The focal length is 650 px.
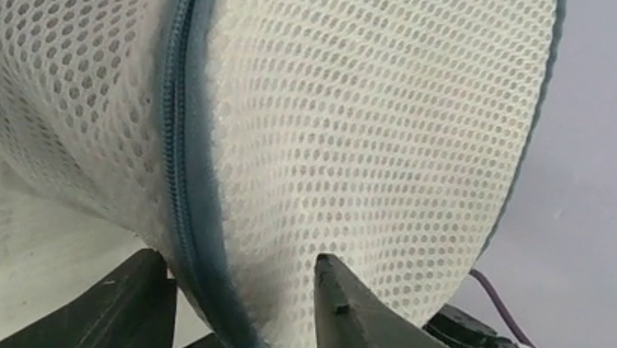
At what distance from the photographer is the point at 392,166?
0.635 ft

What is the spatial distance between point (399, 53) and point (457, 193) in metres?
0.064

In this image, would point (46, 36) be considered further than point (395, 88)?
No

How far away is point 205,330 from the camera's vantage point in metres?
0.386

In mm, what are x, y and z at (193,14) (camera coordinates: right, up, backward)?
(-21, 29, -120)

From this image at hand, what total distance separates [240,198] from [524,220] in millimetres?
674

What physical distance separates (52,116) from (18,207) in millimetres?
113

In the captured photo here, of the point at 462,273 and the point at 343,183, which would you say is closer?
the point at 343,183

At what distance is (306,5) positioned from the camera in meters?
0.147

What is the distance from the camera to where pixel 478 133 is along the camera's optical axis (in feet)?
0.741

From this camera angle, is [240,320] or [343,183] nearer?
[240,320]

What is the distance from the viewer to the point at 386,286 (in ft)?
0.657

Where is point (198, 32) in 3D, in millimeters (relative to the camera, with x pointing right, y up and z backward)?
(-20, 26, -120)

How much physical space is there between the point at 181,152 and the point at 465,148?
0.408ft

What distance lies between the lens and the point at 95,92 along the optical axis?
0.135 metres

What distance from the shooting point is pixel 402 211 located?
20.1cm

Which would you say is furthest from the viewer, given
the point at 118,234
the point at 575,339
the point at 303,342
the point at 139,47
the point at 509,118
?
the point at 575,339

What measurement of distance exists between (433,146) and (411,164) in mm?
12

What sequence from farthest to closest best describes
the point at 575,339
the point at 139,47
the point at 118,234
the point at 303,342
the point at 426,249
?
the point at 575,339 > the point at 118,234 > the point at 426,249 > the point at 303,342 > the point at 139,47

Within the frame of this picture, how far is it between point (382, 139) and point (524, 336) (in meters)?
0.668

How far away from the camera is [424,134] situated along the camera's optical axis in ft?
0.667

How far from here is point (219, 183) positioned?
0.130 m

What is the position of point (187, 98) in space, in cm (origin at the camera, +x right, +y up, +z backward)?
(-2.3, 1.4, -12.1)
